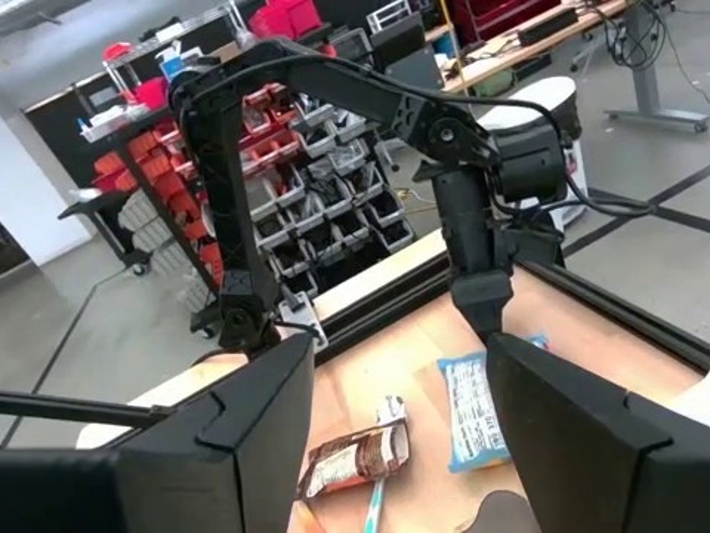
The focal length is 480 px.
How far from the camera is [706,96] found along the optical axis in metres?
2.770

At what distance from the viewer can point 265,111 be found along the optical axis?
214.8 cm

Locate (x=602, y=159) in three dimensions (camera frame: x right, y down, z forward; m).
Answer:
(1.426, -0.617, 2.739)

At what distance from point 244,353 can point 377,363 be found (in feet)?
0.584

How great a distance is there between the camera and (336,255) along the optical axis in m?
2.378

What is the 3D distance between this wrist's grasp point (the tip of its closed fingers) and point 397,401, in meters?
0.433

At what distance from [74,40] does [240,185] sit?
5.122 meters

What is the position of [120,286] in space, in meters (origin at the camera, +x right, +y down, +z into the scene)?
(-2.196, 0.187, 4.429)

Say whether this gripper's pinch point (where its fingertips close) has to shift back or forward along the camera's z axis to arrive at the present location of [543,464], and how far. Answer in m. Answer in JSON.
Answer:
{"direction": "back", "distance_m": 0.028}

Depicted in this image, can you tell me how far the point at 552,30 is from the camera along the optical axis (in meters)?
2.244

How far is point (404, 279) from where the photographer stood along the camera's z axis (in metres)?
0.730

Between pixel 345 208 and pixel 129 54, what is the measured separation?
2403mm

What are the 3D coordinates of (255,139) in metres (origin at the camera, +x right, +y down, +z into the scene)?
(-0.461, -0.583, 2.197)

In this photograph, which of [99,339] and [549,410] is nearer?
[549,410]

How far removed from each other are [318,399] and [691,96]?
326.0 cm

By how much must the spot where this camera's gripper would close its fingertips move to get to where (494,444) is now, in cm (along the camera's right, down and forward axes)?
(11.3, 13.8, 31.0)

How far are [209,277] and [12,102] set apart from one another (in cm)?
343.0

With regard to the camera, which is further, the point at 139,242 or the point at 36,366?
the point at 36,366

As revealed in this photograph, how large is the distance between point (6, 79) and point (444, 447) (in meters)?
5.577

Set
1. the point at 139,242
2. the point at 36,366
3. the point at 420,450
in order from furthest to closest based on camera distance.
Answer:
the point at 36,366 → the point at 139,242 → the point at 420,450

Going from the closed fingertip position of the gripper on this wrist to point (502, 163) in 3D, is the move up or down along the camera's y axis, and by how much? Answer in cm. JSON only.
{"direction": "up", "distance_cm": 12.2}

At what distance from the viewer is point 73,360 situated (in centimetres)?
338.7

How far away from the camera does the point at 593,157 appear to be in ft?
9.181

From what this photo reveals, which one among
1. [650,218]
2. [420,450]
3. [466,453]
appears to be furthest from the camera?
[650,218]

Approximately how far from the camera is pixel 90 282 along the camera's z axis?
4.817 metres

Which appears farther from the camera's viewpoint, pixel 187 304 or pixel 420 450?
pixel 187 304

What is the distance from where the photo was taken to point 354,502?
1.506 ft
